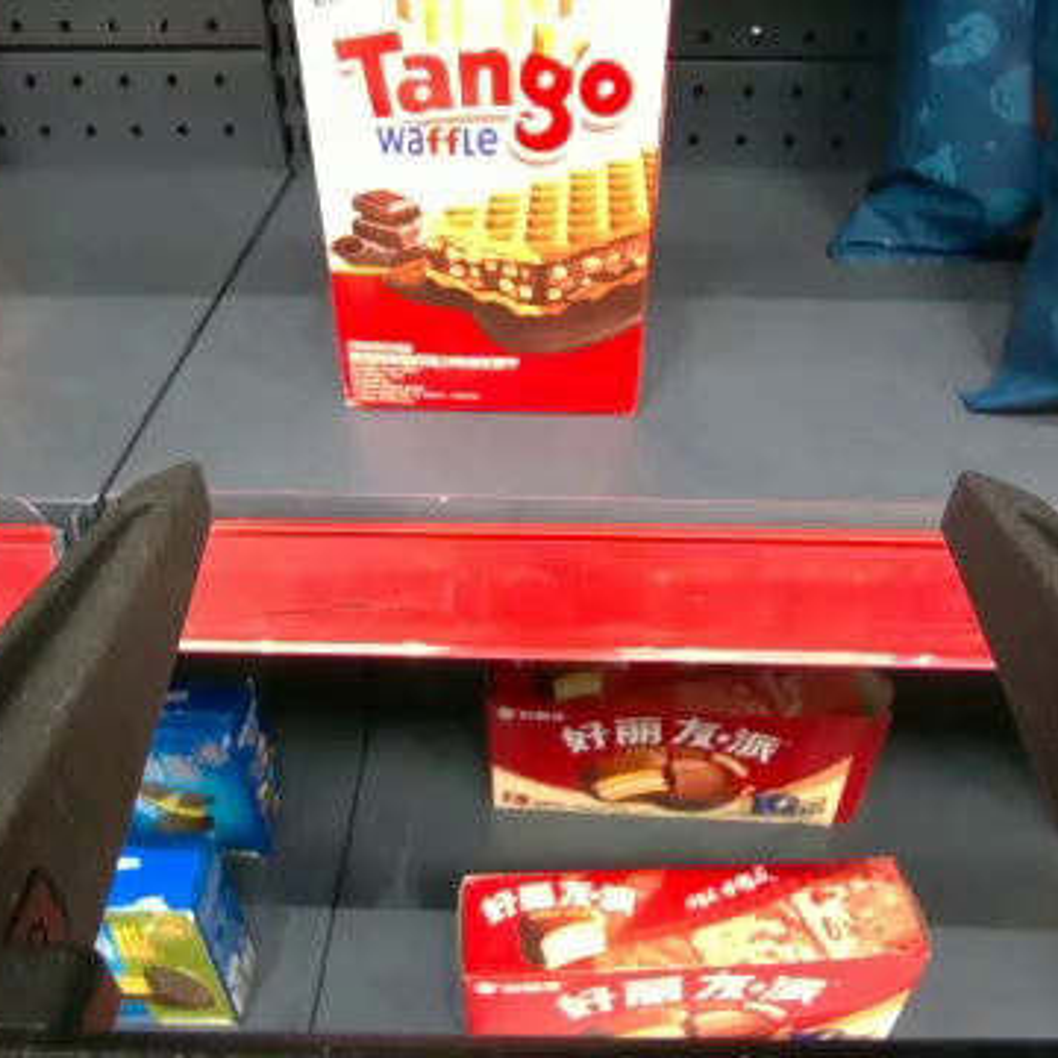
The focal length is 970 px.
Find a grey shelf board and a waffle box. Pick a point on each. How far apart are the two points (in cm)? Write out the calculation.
Grey shelf board: at (803, 427), depth ≈ 31.7 cm
Waffle box: at (483, 101), depth ≈ 28.5 cm
Difference across the image ≈ 14.0 cm
Depth difference = 31.7 - 28.5 = 3.2 cm
Distance = √(difference across the image² + depth difference²) = √(14.0² + 3.2²) = 14.4 cm
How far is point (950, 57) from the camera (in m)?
0.382
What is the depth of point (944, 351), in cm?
35.6
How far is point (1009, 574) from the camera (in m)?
0.111
